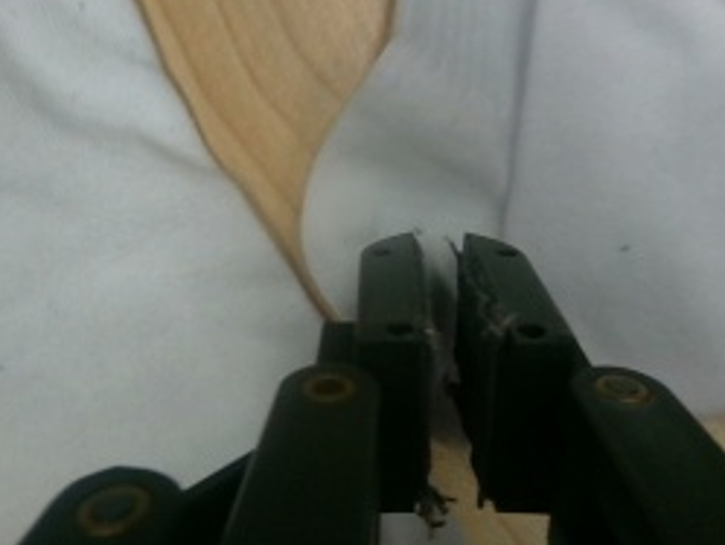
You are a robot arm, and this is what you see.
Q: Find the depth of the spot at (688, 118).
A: 128 millimeters
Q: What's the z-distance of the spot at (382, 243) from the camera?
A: 112 millimeters
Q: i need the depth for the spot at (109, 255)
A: 110 millimeters
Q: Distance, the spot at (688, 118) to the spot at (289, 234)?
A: 85 millimeters
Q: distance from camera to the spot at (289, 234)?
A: 117 millimeters
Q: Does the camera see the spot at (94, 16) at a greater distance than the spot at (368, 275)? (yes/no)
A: yes
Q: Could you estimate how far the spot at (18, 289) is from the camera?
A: 108 millimeters
